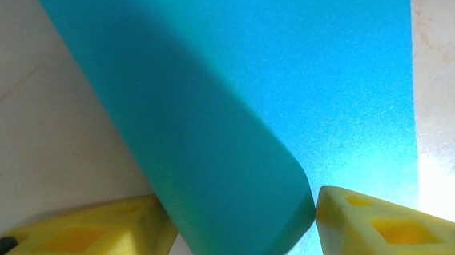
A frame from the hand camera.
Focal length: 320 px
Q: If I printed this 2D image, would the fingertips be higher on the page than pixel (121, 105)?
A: no
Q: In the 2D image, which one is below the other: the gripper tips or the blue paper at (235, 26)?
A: the gripper tips
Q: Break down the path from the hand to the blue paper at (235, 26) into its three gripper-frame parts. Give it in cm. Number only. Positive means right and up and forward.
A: -0.1, 5.3, 0.0
